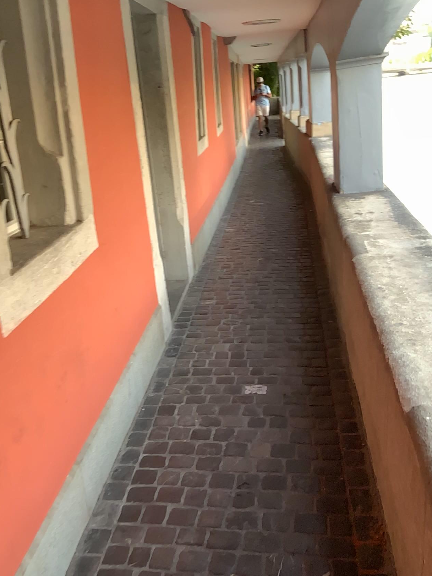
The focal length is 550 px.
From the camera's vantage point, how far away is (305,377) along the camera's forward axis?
2.76 m

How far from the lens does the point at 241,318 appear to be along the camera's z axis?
355cm

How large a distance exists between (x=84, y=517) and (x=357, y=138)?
2.95 meters

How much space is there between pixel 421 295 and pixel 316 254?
6.45 feet

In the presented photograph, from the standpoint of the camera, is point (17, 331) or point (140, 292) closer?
point (17, 331)

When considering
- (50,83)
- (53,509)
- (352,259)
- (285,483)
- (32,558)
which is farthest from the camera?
(352,259)

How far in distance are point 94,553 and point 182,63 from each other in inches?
141

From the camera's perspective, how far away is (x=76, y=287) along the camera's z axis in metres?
2.02

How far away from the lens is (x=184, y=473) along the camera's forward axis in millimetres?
2137

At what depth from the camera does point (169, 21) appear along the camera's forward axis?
3946 millimetres

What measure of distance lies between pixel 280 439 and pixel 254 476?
0.25m

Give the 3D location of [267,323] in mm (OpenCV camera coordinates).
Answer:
(319, 223, 3438)

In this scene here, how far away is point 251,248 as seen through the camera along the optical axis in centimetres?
494

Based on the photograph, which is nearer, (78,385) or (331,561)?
(331,561)

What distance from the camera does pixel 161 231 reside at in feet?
11.9

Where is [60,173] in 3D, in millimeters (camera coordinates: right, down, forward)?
(-568, -417, 2007)

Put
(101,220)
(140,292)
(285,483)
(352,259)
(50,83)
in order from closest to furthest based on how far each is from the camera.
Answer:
(50,83)
(285,483)
(101,220)
(352,259)
(140,292)

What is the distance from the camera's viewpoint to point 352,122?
372 centimetres

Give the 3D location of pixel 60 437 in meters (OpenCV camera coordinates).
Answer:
(-0.50, 0.48, 1.77)

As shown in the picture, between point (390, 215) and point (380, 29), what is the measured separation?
0.97m

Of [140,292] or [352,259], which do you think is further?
[140,292]

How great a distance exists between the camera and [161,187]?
3654 millimetres

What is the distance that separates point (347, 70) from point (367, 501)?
110 inches
